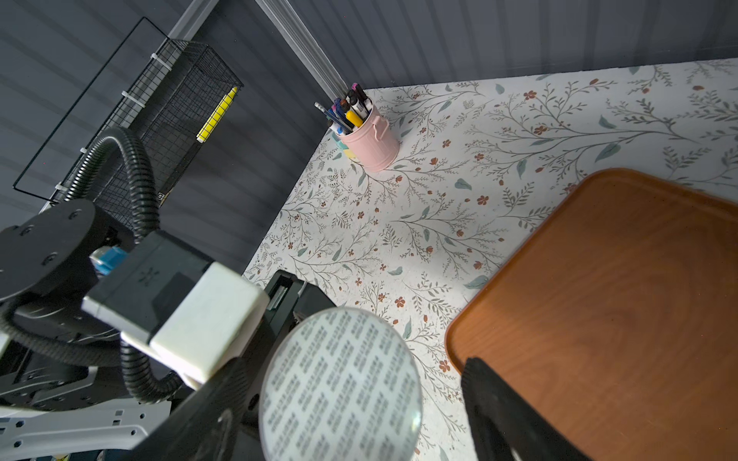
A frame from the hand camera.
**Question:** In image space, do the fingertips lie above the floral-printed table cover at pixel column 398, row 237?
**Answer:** no

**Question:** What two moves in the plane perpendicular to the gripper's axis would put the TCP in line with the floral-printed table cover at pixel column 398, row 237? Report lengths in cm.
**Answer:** 7.1 centimetres right, 14.0 centimetres down

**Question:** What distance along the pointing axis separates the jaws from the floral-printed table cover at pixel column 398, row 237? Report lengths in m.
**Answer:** about 0.352 metres

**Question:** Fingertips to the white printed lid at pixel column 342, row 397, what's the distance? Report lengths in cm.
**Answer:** about 1.2 centimetres

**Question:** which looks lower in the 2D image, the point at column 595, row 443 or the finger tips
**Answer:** the point at column 595, row 443

